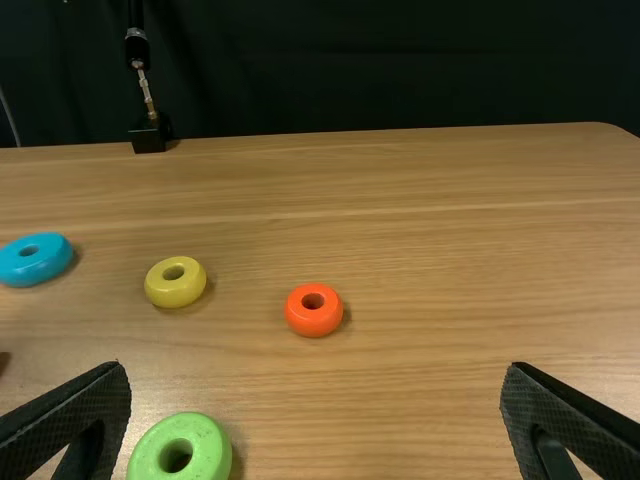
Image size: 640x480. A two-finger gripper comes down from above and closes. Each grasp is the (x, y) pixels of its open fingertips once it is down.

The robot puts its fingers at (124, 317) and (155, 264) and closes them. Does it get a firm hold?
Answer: No

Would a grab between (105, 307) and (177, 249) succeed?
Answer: No

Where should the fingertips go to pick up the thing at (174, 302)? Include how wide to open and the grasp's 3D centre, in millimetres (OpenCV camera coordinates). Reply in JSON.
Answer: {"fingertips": [[135, 303], [218, 274]], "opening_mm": 70, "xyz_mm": [-113, 39, 325]}

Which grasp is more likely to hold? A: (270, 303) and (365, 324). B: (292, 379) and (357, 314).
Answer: A

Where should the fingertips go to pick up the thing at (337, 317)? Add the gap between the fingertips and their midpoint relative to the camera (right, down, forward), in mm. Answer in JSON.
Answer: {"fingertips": [[271, 319], [357, 315]], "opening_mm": 65, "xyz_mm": [1, 57, 294]}

